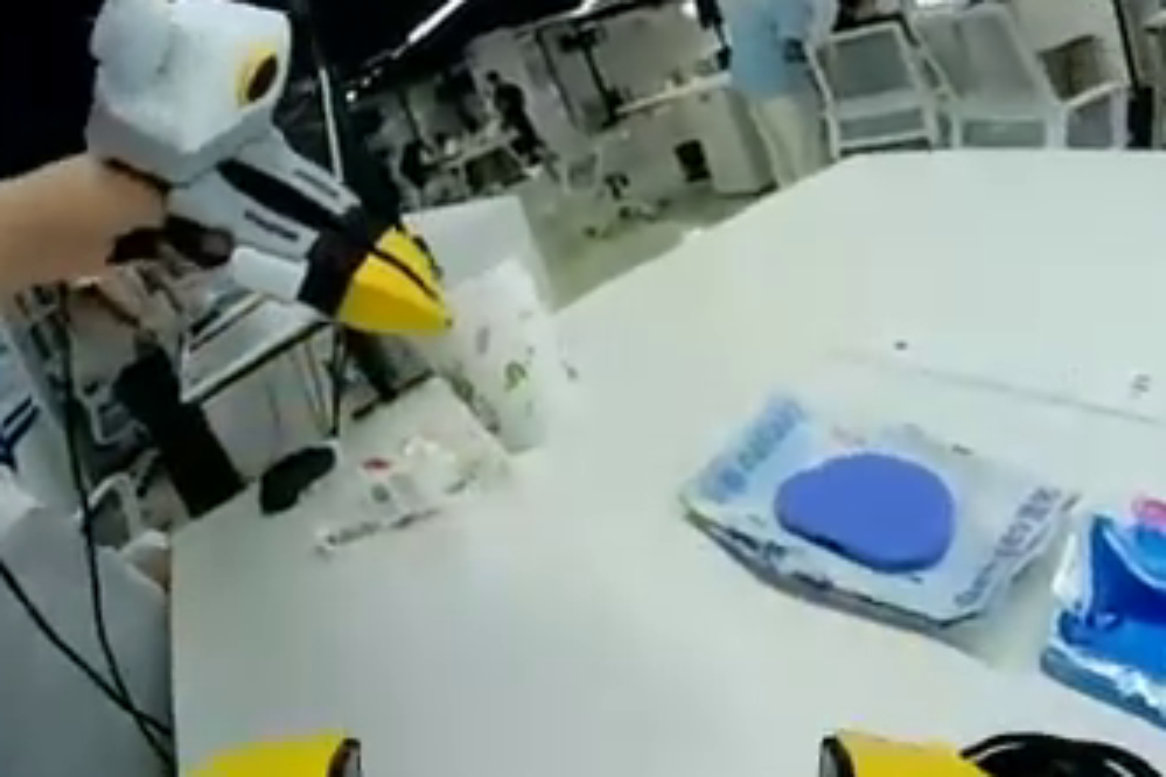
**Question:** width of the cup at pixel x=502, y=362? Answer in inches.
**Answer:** I'd estimate 2 in.

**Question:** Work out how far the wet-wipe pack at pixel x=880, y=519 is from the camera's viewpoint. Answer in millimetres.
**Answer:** I'd estimate 357 mm.

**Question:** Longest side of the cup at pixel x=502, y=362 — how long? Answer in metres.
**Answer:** 0.08 m or so.

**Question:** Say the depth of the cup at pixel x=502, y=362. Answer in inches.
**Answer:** Looks like 13 in.

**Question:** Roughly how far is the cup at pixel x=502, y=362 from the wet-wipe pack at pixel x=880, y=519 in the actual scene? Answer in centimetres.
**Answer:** 21 cm

